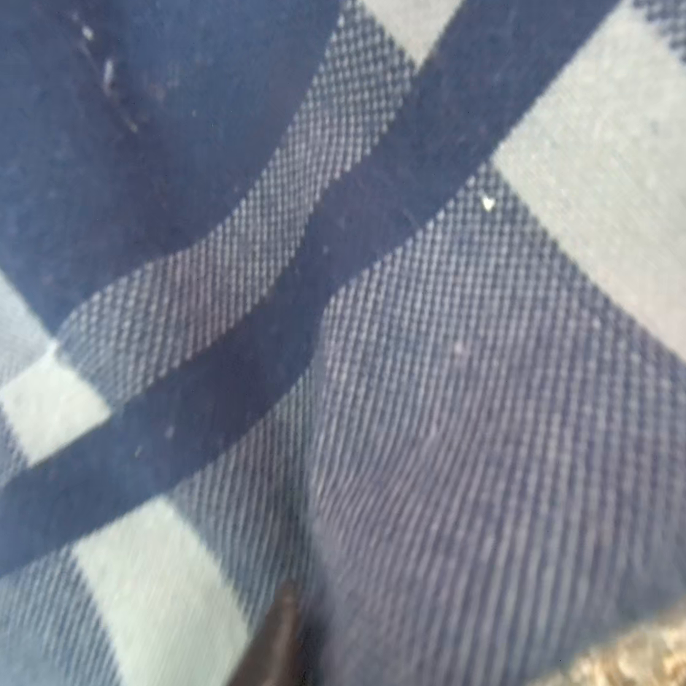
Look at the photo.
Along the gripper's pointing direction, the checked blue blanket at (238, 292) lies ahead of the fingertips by 1.4 in.
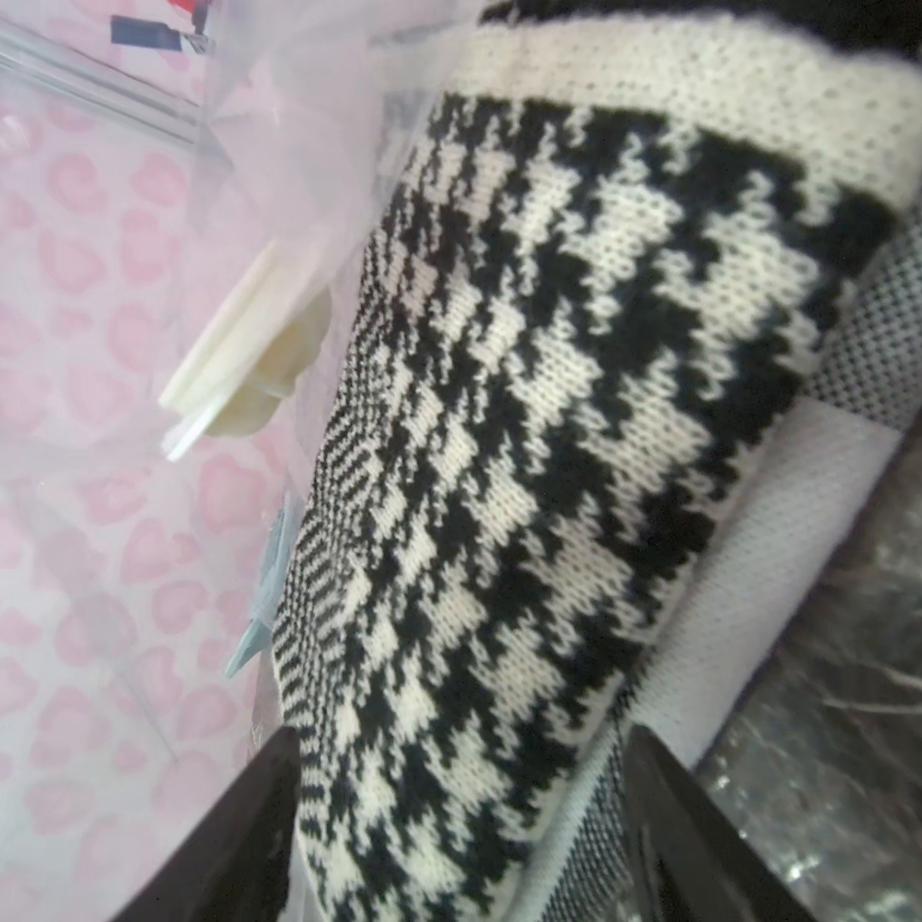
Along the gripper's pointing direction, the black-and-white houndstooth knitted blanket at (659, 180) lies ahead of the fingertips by 1.4 in.
